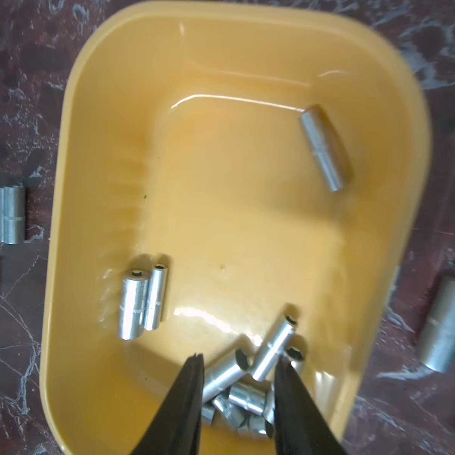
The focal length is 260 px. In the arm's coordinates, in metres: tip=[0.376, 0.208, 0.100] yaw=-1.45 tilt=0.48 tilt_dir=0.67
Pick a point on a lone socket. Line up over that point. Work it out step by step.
Lone socket: at (324, 151)
Going straight down, the gripper lands at: (269, 296)
Offset right in the picture: about 0.033 m
Offset up in the picture: about 0.087 m
Picture right, in the arm's axes = (cos(yaw), sin(yaw)) = (cos(-1.45), sin(-1.45)) = (0.121, -0.993)
Picture up, in the arm's axes = (-sin(yaw), cos(yaw)) = (0.993, 0.121)
Move = offset right * picture right + offset up * picture up = 0.033 * (0.121, -0.993) + 0.087 * (0.993, 0.121) = (0.090, -0.022) m
Target = tip + move = (0.376, 0.208) + (0.090, -0.022) = (0.466, 0.186) m
Length of the move = sqrt(0.090^2 + (-0.022)^2) = 0.093 m
Lined up already (within 0.02 m)? 0.093 >= 0.02, so no
